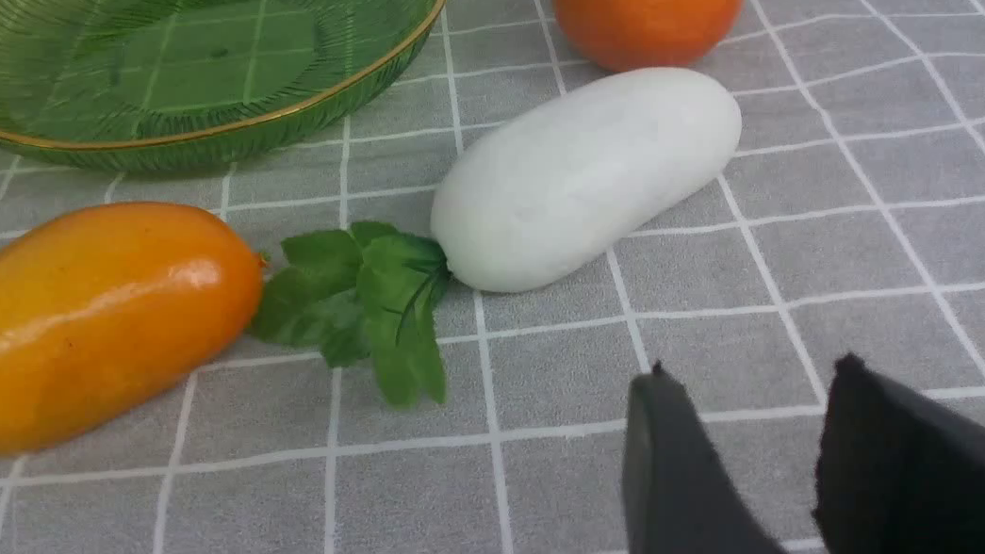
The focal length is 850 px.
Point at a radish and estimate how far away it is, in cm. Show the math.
Pixel: (575, 173)
Edge pixels: (313, 347), (741, 120)
Size in pixels = √((741 - 313)² + (347 - 120)²) = 484 px
True size ≈ 16.6 cm
Depth = focal length × true size / size in pixels = 850 × 16.6 / 484 = 29.2 cm
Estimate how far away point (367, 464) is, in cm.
24.9
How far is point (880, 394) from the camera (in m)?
0.101
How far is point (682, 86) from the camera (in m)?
0.296
